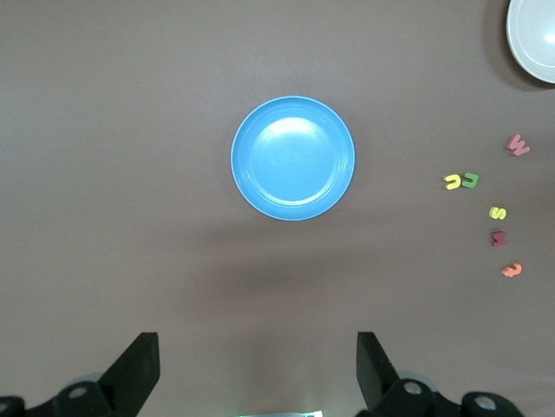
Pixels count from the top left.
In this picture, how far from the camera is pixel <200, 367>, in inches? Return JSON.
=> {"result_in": 25}
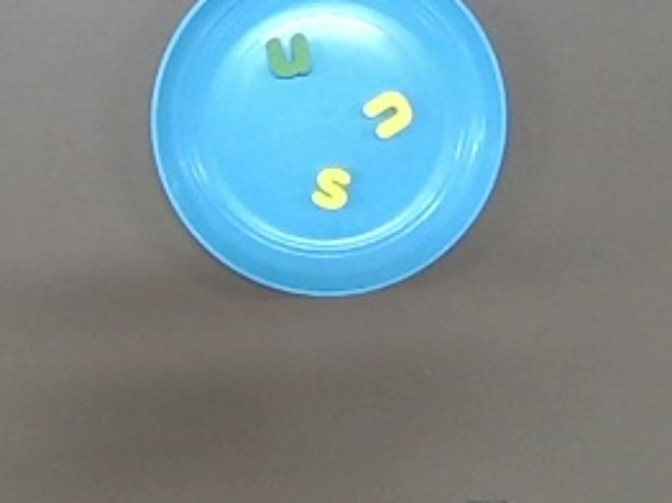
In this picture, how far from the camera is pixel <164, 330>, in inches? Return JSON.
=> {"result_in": 23}
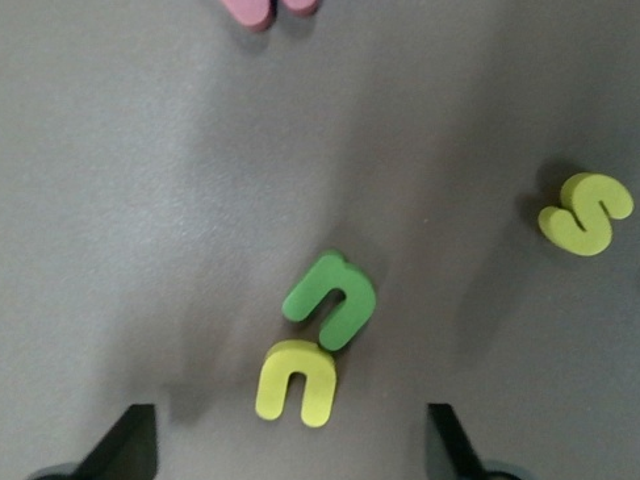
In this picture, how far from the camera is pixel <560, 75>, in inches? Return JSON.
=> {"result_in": 6}
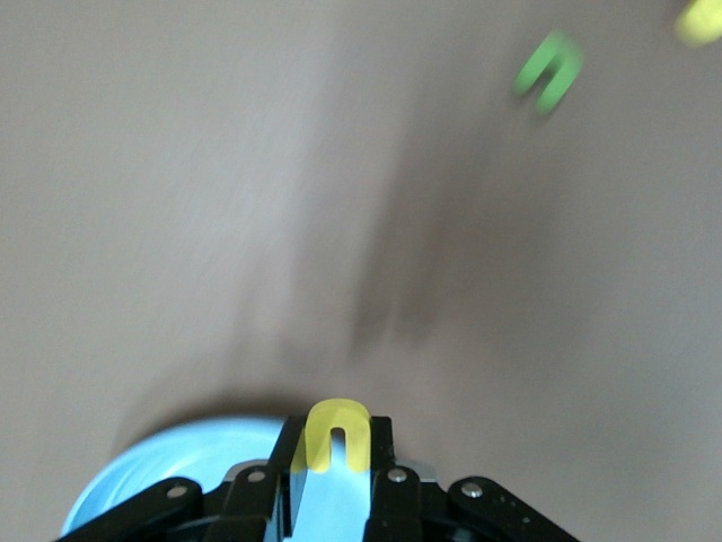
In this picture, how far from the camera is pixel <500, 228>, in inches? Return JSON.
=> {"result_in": 9}
